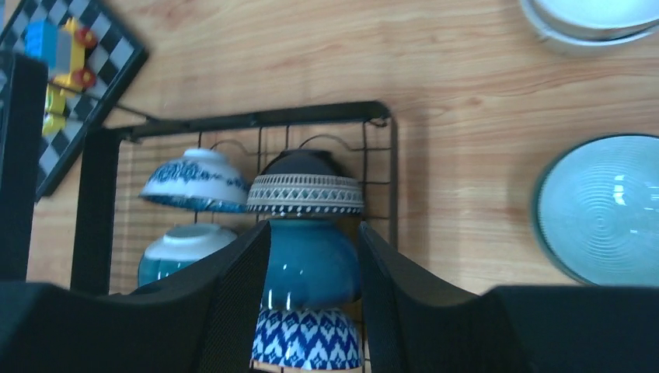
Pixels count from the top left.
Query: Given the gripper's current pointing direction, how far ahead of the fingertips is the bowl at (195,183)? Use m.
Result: 0.125 meters
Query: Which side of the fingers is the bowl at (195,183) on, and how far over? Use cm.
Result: left by 11.9 centimeters
